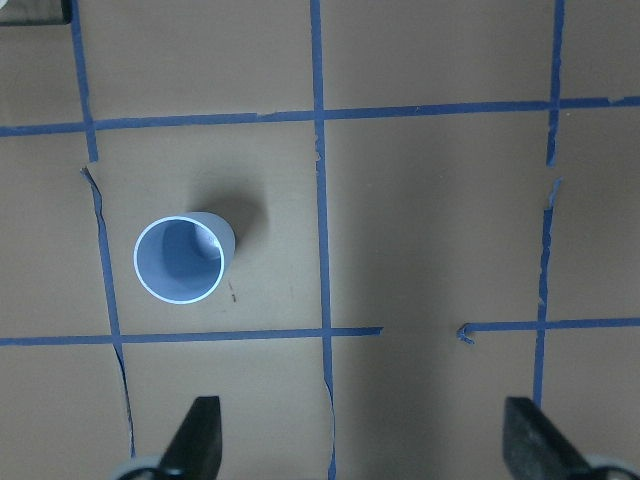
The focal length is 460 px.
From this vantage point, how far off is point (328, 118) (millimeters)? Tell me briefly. About 482mm.
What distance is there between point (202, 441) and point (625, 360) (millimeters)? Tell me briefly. About 561mm apart.
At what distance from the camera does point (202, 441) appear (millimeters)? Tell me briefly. Roughly 124mm from the viewpoint.
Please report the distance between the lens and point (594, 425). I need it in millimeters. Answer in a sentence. The camera is 545mm from point (594, 425).
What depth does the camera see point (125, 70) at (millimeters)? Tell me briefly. Somewhere near 475mm.
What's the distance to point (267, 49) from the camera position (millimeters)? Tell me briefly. 469mm.
